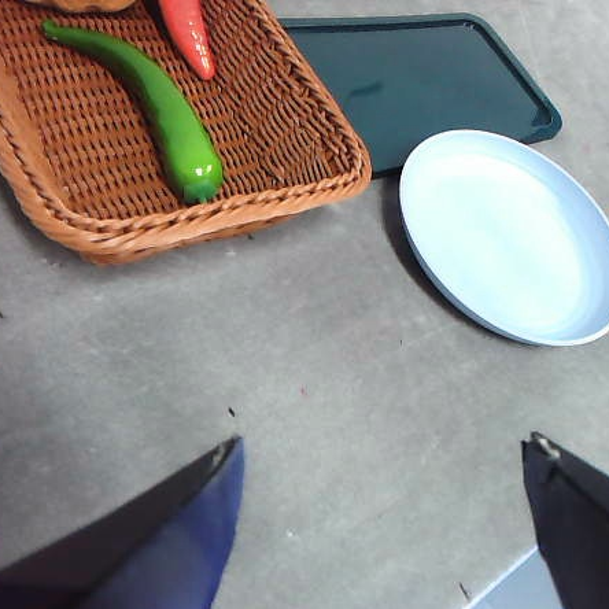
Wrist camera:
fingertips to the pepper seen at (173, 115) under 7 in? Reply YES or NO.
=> NO
